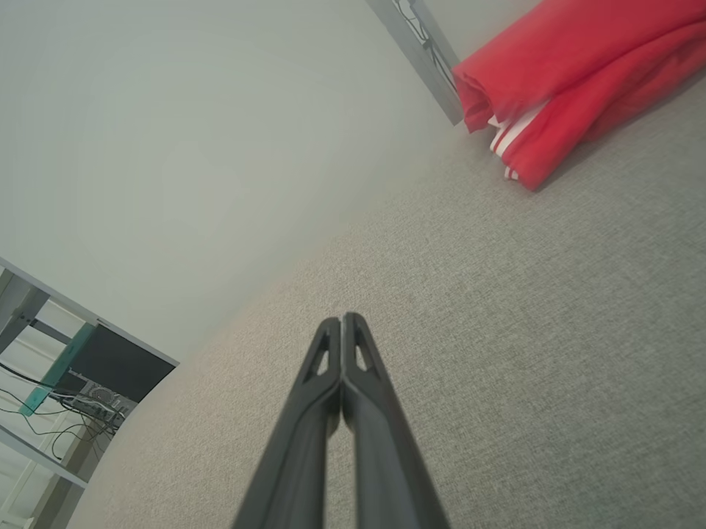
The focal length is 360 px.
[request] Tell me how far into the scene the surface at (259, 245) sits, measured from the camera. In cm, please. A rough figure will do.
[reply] 86 cm
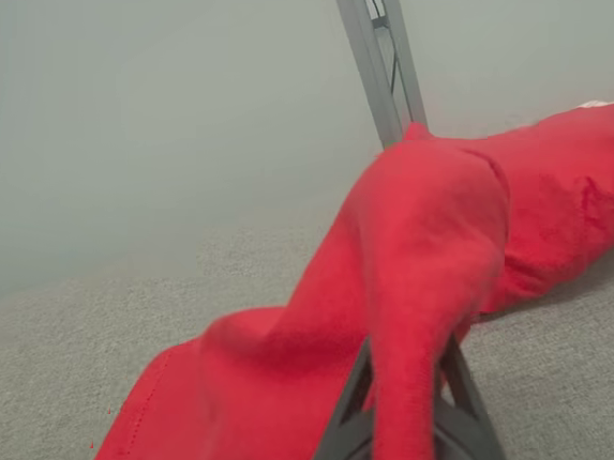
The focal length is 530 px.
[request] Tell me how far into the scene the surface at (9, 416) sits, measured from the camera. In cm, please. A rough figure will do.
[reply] 32 cm
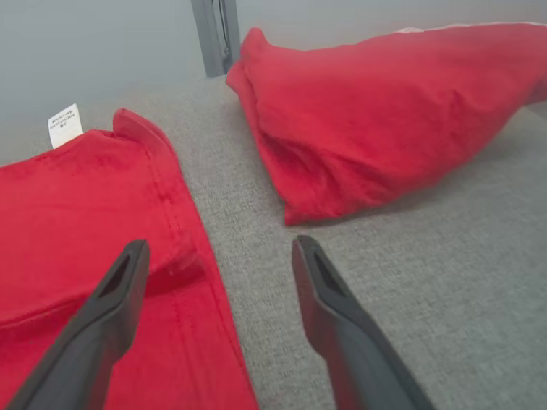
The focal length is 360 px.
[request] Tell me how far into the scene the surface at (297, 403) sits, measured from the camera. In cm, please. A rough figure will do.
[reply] 13 cm
